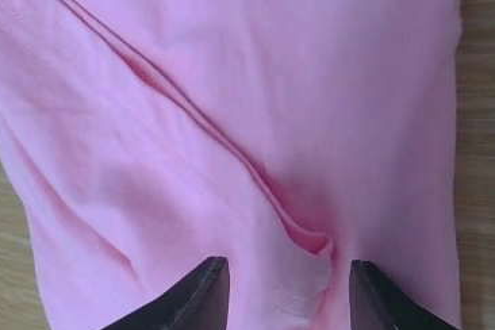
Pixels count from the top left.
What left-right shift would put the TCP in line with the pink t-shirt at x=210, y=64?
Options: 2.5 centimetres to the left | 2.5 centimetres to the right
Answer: 2.5 centimetres to the left
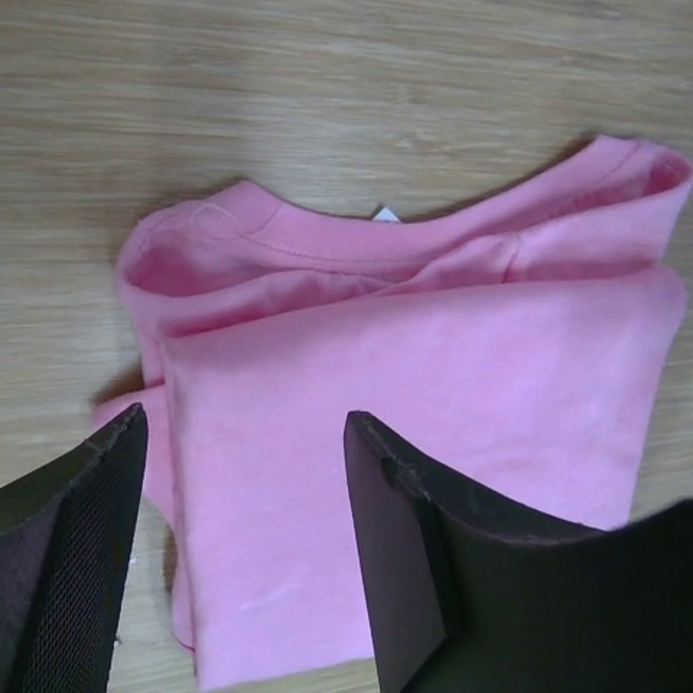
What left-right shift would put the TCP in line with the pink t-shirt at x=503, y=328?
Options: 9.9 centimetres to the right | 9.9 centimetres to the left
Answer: 9.9 centimetres to the right
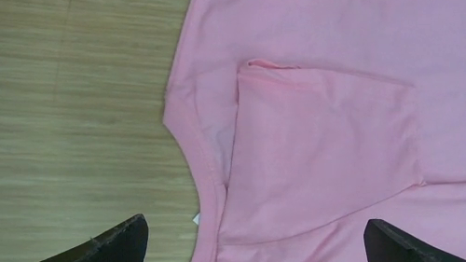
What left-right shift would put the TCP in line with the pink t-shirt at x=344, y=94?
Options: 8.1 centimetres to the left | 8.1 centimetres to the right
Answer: 8.1 centimetres to the right
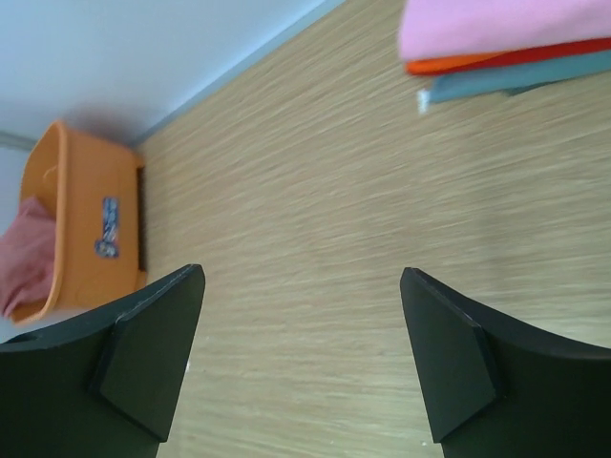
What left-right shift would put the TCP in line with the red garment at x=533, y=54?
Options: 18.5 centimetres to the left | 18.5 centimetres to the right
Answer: 18.5 centimetres to the right
